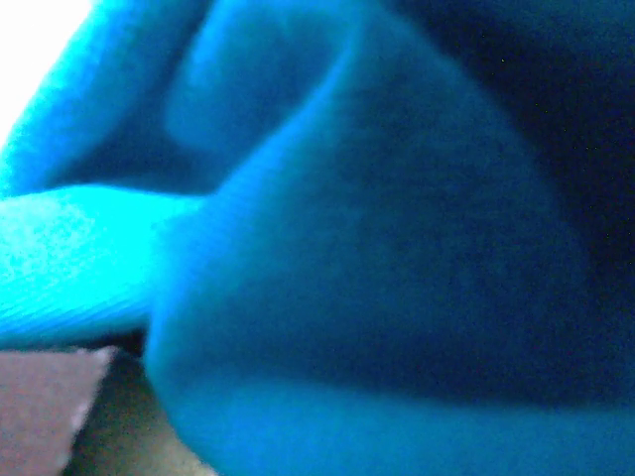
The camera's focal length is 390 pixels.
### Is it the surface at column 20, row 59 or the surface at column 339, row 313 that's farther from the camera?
surface at column 20, row 59

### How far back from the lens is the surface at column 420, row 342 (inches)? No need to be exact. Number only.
2

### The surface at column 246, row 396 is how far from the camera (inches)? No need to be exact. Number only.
2

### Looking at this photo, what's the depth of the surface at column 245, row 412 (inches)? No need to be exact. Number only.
2

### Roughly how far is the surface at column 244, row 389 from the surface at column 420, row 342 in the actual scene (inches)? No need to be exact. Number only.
1

